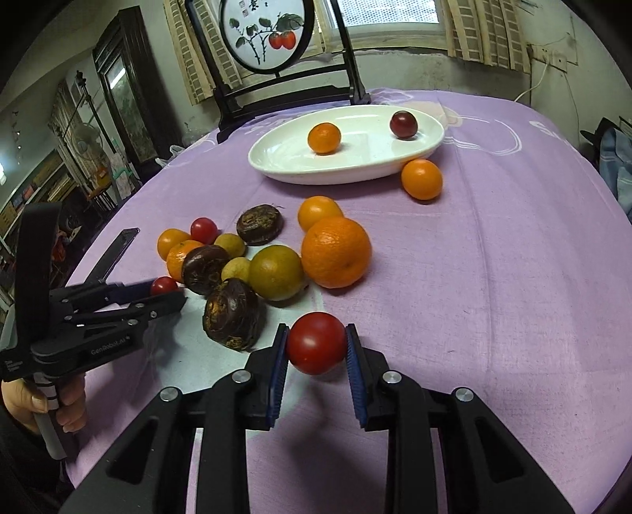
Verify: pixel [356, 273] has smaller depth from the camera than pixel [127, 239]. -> Yes.
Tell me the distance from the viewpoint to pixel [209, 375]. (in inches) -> Approximately 5.6 inches.
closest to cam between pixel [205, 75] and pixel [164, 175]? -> Pixel [164, 175].
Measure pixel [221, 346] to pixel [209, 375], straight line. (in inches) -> Approximately 0.9 inches.
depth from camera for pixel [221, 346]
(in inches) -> Approximately 6.1 inches.
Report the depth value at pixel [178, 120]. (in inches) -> Approximately 49.5 inches.
